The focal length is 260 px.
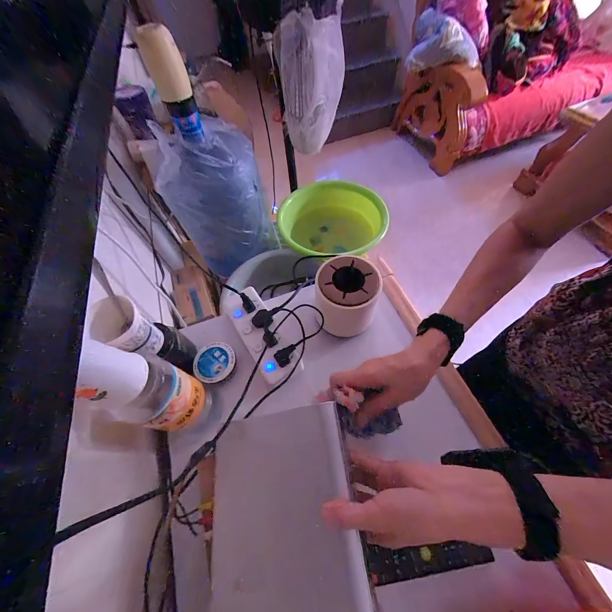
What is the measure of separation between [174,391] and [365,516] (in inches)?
10.19

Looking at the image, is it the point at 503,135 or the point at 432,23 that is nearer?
the point at 432,23

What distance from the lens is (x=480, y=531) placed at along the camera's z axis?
0.209 metres

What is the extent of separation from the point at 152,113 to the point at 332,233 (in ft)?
2.410

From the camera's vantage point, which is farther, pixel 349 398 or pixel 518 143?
pixel 518 143

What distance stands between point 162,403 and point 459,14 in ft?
7.532

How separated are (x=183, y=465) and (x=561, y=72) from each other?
2.904 m

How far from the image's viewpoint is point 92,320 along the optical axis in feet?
1.134

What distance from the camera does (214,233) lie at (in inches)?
29.10

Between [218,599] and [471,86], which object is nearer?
[218,599]

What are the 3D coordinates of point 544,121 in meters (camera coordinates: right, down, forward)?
(1.696, -1.308, 1.858)

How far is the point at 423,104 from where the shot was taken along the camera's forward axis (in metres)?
1.658

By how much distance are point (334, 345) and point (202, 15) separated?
0.578 metres

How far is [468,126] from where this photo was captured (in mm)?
1733

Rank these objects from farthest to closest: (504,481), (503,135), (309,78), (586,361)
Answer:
(503,135)
(309,78)
(586,361)
(504,481)

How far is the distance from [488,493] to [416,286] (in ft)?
7.056

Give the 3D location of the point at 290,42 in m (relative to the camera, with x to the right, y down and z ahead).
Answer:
(-0.030, -0.512, 0.509)

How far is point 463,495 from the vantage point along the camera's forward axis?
22.1 centimetres

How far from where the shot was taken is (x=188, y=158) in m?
0.590

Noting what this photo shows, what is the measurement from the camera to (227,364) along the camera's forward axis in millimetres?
456

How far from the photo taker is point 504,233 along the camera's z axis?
13.09 inches

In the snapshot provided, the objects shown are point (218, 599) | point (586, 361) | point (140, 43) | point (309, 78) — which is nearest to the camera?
point (218, 599)

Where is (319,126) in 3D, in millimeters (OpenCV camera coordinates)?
(37, -510, 744)
